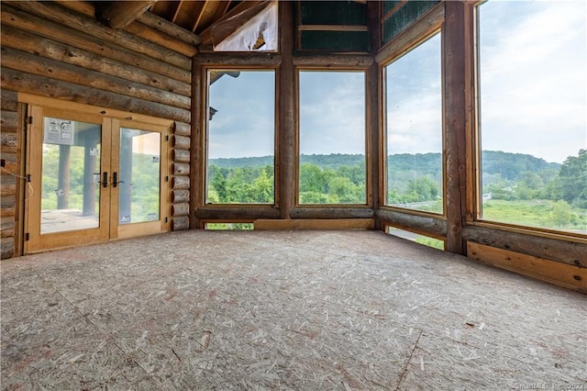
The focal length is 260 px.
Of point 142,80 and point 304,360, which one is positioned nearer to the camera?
point 304,360

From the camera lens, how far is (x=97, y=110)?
4125 millimetres

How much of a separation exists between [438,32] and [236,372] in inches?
196

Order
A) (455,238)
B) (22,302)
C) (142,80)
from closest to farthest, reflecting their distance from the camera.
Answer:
(22,302) → (455,238) → (142,80)

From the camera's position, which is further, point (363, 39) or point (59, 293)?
point (363, 39)

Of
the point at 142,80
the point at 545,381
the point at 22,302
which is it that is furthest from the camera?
the point at 142,80

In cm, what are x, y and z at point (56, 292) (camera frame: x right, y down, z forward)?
(-202, 83, 224)

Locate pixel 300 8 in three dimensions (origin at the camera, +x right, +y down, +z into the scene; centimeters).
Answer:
(14, -388, 544)

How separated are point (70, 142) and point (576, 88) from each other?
6.15 m

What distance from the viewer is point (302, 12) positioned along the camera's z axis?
5.45 meters

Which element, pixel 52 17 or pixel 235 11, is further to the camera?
pixel 235 11

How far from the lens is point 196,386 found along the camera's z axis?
47.7 inches

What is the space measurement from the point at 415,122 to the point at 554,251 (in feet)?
8.87

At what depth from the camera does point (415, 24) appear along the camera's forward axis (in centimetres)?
429

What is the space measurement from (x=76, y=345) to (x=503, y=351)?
2.42 m

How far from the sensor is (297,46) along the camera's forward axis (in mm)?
5488

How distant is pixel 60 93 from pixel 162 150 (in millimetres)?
1638

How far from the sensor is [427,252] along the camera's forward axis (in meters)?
3.64

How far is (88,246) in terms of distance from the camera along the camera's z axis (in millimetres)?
3928

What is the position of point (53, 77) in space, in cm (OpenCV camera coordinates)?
(-337, -166, 368)

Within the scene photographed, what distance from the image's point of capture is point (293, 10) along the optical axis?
215 inches

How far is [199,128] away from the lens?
545 centimetres

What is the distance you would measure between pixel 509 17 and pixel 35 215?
254 inches
